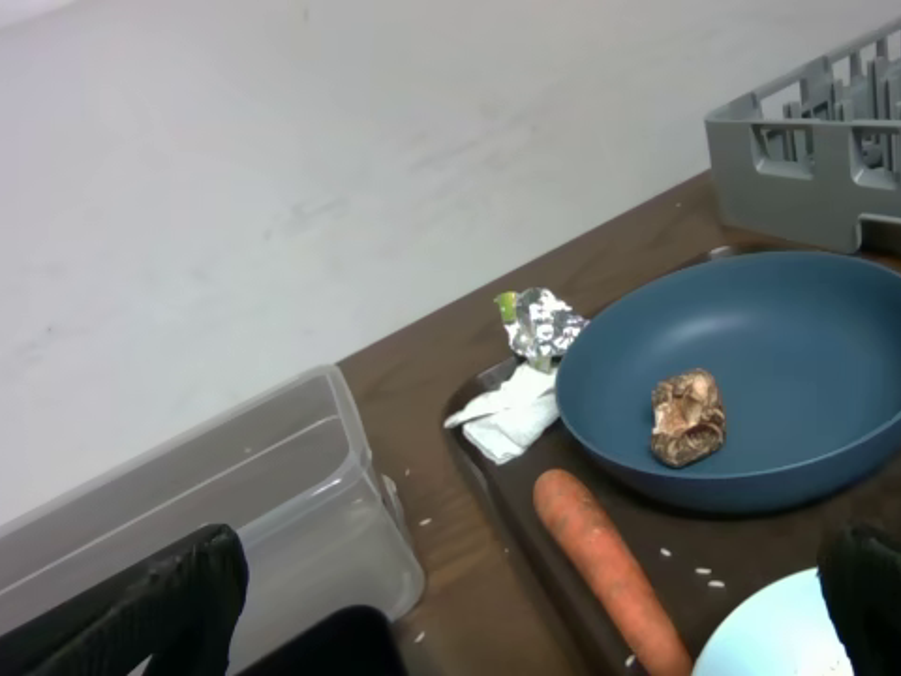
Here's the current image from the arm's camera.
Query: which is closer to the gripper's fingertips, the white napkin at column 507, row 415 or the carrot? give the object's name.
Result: carrot
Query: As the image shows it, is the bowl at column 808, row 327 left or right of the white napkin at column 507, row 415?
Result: right
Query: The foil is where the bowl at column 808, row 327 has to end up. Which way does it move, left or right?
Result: left
